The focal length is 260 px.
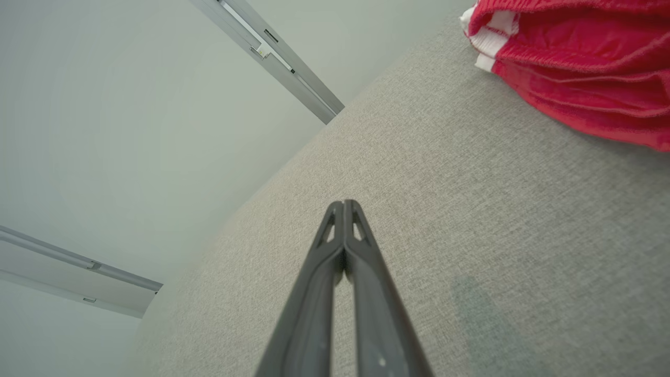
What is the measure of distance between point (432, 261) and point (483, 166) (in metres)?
0.07

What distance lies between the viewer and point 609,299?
101mm

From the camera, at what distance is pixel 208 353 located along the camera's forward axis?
0.27 metres

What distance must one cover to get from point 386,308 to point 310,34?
2.136 feet

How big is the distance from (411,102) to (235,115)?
1.785 feet

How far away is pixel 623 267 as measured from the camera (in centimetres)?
10.2

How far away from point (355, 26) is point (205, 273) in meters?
0.59

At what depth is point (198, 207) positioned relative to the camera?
2.759 feet

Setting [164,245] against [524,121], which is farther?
[164,245]

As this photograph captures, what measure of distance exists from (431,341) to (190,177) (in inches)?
31.61

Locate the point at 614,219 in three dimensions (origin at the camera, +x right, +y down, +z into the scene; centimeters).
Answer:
(12.6, 1.5, 11.1)

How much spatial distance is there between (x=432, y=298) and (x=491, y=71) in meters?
0.17

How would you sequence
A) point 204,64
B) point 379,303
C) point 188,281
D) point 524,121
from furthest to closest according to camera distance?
1. point 204,64
2. point 188,281
3. point 524,121
4. point 379,303

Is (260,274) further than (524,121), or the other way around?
(260,274)

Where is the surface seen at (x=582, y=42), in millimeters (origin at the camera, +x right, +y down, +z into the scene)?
(127, -74, 126)

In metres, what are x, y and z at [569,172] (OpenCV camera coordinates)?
(0.123, -0.008, 0.132)

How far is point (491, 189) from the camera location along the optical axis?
15.7 cm

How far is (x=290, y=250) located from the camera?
0.27m

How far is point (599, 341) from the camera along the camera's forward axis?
9.7 centimetres

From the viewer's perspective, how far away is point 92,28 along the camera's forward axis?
52.2 centimetres

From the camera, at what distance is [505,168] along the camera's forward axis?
15.7cm

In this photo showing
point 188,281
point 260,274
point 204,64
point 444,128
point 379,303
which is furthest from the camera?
point 204,64

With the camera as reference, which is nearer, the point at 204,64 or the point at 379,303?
the point at 379,303
